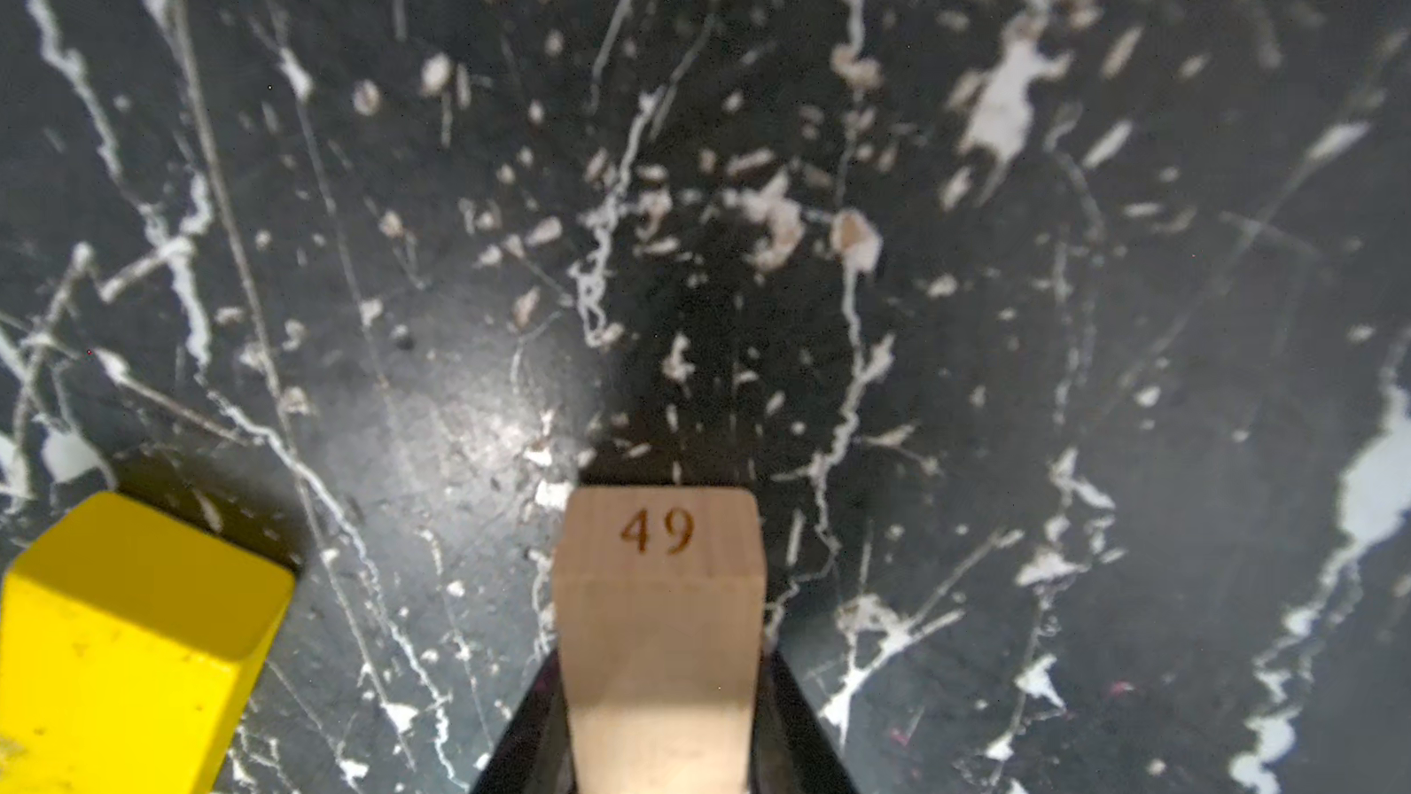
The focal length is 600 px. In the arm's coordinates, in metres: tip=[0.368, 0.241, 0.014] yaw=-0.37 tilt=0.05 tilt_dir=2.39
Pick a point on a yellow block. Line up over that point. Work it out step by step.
Yellow block: pixel (127, 674)
Going straight down, the gripper lands at: (671, 677)
Offset right in the picture ~ -0.074 m
Offset up in the picture ~ 0.013 m
Picture right, in the arm's axes = (cos(yaw), sin(yaw)) = (cos(-0.37), sin(-0.37)) = (0.932, -0.362)
Picture up, in the arm's axes = (-sin(yaw), cos(yaw)) = (0.362, 0.932)
Move = offset right * picture right + offset up * picture up = -0.074 * (0.932, -0.362) + 0.013 * (0.362, 0.932) = (-0.064, 0.039) m
Goal = tip + move = (0.368, 0.241) + (-0.064, 0.039) = (0.304, 0.280) m
Length of the move = sqrt((-0.064)**2 + 0.039**2) = 0.075 m
Lined up before the move (within 0.02 m)? 0.075 >= 0.02, so no
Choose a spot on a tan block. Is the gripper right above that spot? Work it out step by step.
Tan block: pixel (663, 590)
Going straight down, the gripper lands at: (671, 677)
Offset right in the picture ~ -0.001 m
Offset up in the picture ~ 0.032 m
Picture right, in the arm's axes = (cos(yaw), sin(yaw)) = (cos(-0.37), sin(-0.37)) = (0.932, -0.362)
Picture up, in the arm's axes = (-sin(yaw), cos(yaw)) = (0.362, 0.932)
Move = offset right * picture right + offset up * picture up = -0.001 * (0.932, -0.362) + 0.032 * (0.362, 0.932) = (0.011, 0.030) m
Goal = tip + move = (0.368, 0.241) + (0.011, 0.030) = (0.379, 0.271) m
Length of the move = sqrt(0.011**2 + 0.030**2) = 0.032 m
Lined up (within 0.02 m)? 0.032 >= 0.02, so no
